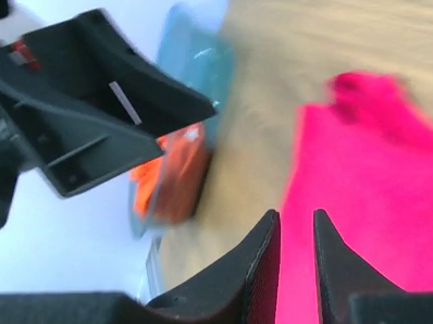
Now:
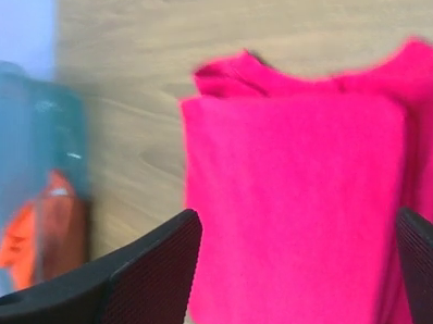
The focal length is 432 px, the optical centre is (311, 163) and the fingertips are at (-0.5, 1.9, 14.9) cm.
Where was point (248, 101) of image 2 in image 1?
[368, 138]
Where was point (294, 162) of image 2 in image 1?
[397, 224]
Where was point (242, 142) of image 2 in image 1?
[348, 178]
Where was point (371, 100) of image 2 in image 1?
out of view
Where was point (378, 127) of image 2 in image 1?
out of view
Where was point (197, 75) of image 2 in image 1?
[335, 82]
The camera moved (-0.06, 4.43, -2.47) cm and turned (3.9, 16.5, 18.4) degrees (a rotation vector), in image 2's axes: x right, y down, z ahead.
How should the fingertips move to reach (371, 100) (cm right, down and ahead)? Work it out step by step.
Match in image 1: out of view, so can't triangulate
Estimated depth ≈ 24.6 cm
Right of the camera = (x - centre x) × depth / focal length = (371 - 311) × 24.6 / 432 = 3.4 cm
Down from the camera = (y - centre y) × depth / focal length = (100 - 163) × 24.6 / 432 = -3.6 cm
From the fingertips = (right, down, depth) - fingertips = (3.4, -3.6, 24.6) - (-0.5, 1.9, 14.9) = (3.9, -5.5, 9.7) cm
Is that point where the fingertips would close? no
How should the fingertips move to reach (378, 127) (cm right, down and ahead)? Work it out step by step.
Match in image 1: out of view, so can't triangulate
Estimated depth ≈ 24.5 cm
Right of the camera = (x - centre x) × depth / focal length = (378 - 311) × 24.5 / 432 = 3.8 cm
Down from the camera = (y - centre y) × depth / focal length = (127 - 163) × 24.5 / 432 = -2.0 cm
From the fingertips = (right, down, depth) - fingertips = (3.8, -2.0, 24.5) - (-0.5, 1.9, 14.9) = (4.3, -3.9, 9.6) cm
Is that point where the fingertips would close? no
